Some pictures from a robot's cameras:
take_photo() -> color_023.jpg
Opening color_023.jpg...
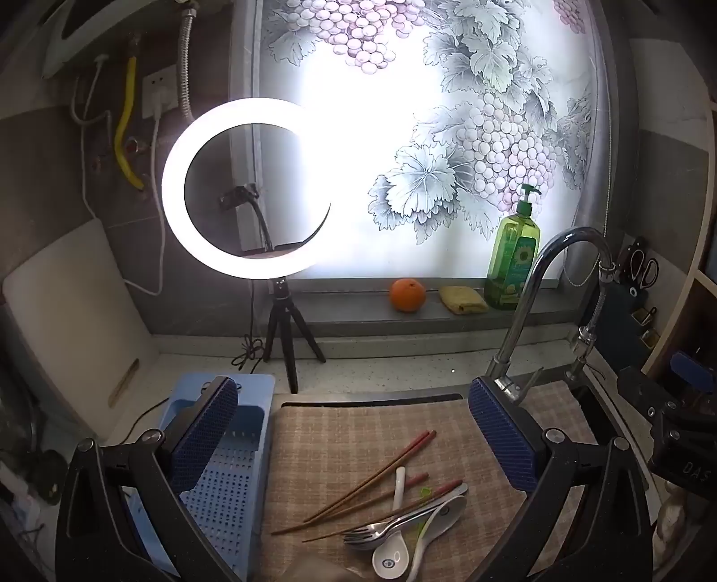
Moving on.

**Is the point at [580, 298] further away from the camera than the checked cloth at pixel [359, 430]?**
yes

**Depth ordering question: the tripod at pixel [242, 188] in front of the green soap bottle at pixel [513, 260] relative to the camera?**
yes

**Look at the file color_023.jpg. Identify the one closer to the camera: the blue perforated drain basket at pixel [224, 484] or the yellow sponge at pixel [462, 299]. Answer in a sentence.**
In the comparison between the blue perforated drain basket at pixel [224, 484] and the yellow sponge at pixel [462, 299], the closer to the camera is the blue perforated drain basket.

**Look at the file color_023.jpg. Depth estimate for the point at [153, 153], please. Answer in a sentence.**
The camera sees the point at [153, 153] at a depth of 0.29m.

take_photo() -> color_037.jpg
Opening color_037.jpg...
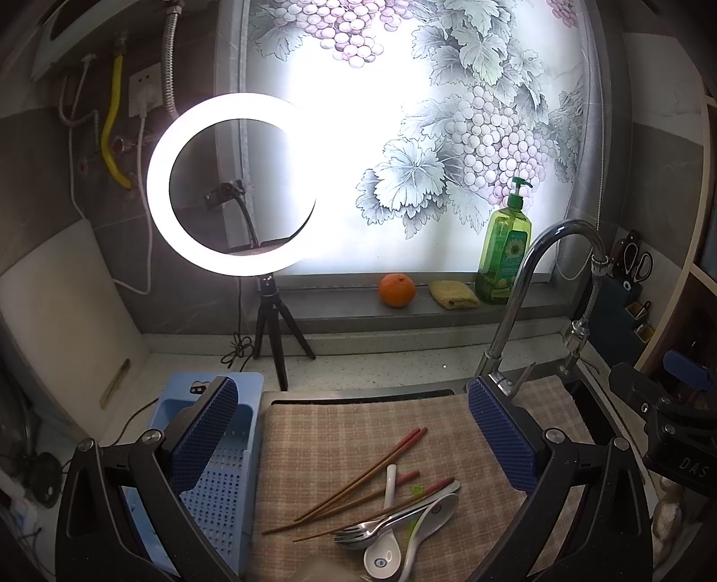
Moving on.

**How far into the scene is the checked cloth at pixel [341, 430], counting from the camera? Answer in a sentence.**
The checked cloth at pixel [341, 430] is at a depth of 0.37m.

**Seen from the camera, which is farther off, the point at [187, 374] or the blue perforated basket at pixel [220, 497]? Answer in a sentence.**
Between the point at [187, 374] and the blue perforated basket at pixel [220, 497], the one lying at greater depth is the point at [187, 374].

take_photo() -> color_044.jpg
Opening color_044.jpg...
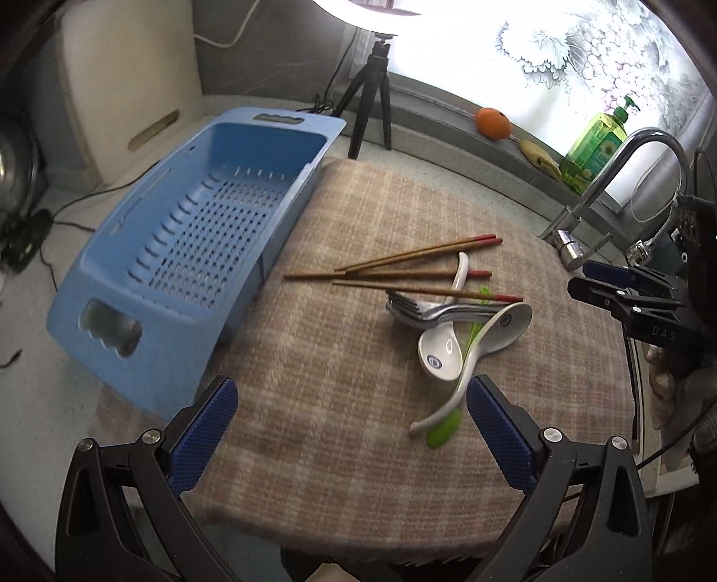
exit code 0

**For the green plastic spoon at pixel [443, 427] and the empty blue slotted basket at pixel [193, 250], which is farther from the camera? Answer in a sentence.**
Between the green plastic spoon at pixel [443, 427] and the empty blue slotted basket at pixel [193, 250], the object deeper in the scene is the empty blue slotted basket.

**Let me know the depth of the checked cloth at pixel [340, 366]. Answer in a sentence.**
The depth of the checked cloth at pixel [340, 366] is 0.21m.

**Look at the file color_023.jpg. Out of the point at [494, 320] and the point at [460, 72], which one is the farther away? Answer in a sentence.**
Comparing how far the point at [494, 320] and the point at [460, 72] are from the camera, the farther is the point at [494, 320].

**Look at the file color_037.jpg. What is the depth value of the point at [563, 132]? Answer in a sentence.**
The point at [563, 132] has a depth from the camera of 0.41m.

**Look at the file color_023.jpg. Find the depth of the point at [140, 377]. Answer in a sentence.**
In camera coordinates, the point at [140, 377] has a depth of 0.46m.

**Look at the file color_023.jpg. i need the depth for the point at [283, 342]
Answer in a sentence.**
The distance between the camera and the point at [283, 342] comes out to 0.45m.

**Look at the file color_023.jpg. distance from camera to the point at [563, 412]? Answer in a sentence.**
Looking through the camera, the point at [563, 412] is about 0.35m away.

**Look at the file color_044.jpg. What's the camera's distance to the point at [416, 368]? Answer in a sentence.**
From the lens, the point at [416, 368] is about 0.22m away.

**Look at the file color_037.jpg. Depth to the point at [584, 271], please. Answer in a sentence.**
The scene depth at the point at [584, 271] is 0.51m.

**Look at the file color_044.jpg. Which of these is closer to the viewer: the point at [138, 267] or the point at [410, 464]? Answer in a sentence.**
From the camera's viewpoint, the closer of the point at [138, 267] and the point at [410, 464] is the point at [410, 464].

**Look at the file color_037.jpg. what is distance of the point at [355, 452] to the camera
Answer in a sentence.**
Along the camera's viewing axis, the point at [355, 452] is 0.34m out.

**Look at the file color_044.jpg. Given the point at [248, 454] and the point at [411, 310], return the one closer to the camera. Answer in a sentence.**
Comparing the point at [248, 454] with the point at [411, 310], the nearer to the camera is the point at [248, 454].

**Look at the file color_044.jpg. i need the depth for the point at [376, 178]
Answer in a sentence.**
The point at [376, 178] lies at roughly 0.33m from the camera.

